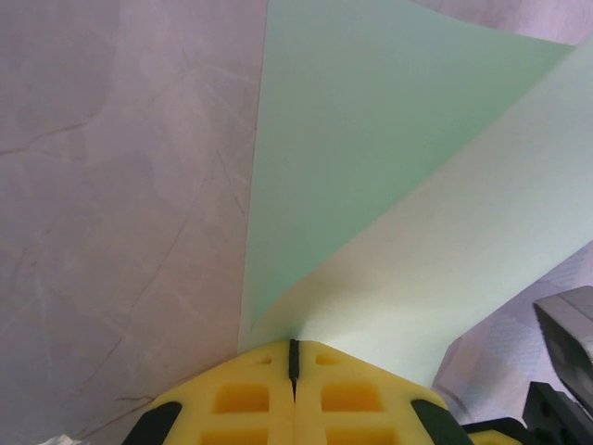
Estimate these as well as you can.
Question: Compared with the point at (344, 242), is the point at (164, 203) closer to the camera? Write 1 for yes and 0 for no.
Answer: 1

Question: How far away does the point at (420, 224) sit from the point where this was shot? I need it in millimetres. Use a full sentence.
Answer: In this image, the depth of the point at (420, 224) is roughly 108 mm.

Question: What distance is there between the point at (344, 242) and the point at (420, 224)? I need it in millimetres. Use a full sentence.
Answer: The segment joining the point at (344, 242) and the point at (420, 224) has a length of 31 mm.

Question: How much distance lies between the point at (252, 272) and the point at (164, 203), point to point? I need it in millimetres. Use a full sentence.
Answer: The actual distance between the point at (252, 272) and the point at (164, 203) is close to 25 mm.

